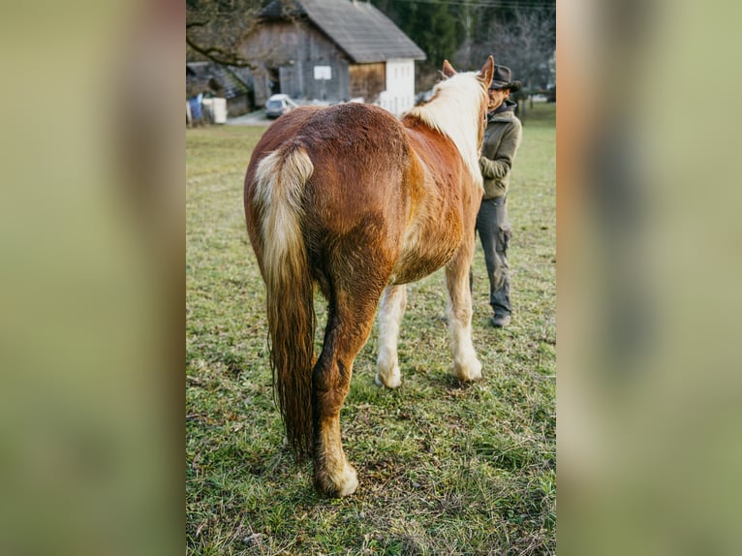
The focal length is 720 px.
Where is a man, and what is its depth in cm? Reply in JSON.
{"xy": [498, 190], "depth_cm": 498.6}
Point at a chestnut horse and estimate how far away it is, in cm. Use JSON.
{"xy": [360, 246], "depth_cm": 306.6}
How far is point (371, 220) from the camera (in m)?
3.055
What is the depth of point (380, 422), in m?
3.872
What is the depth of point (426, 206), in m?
3.431
